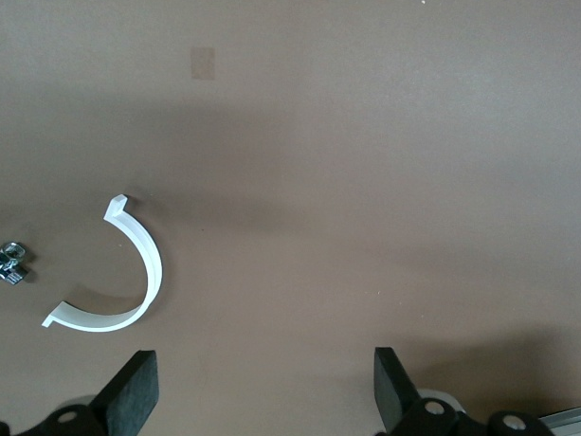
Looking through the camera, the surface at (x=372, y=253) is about 420 mm away.
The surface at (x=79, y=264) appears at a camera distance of 438 mm.
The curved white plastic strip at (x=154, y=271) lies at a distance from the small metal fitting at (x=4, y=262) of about 178 mm.
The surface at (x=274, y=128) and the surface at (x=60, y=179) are 245 mm apart.
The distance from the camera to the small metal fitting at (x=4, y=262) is 426 mm.
